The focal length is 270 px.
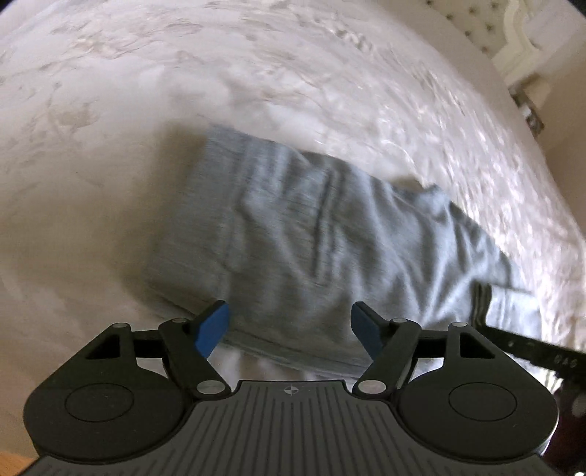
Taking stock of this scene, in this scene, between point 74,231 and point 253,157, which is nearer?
point 74,231

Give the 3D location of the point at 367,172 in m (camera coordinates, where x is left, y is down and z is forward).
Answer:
(-0.085, -0.082, 0.279)

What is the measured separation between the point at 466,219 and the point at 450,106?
35.6 centimetres

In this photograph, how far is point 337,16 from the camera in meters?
0.452

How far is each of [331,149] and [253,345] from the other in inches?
8.05

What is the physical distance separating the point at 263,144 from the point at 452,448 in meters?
0.222

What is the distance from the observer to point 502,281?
30.9 centimetres

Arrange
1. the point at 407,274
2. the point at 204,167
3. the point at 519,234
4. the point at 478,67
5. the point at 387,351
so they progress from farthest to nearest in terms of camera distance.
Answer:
the point at 478,67
the point at 519,234
the point at 407,274
the point at 204,167
the point at 387,351

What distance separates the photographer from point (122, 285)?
156 millimetres

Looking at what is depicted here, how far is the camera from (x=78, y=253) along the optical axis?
146mm

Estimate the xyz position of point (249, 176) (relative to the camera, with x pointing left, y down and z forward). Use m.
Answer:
(0.030, -0.054, 0.198)

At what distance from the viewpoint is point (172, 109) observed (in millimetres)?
209

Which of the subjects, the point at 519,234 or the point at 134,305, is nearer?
the point at 134,305

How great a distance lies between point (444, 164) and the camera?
36.1cm

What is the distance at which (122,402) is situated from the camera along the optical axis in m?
0.049

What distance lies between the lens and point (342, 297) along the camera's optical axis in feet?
0.656

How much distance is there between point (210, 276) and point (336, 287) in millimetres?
92

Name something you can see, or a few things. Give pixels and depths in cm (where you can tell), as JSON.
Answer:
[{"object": "grey pants", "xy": [329, 249], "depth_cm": 20.9}, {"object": "white padded headboard", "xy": [509, 44]}]
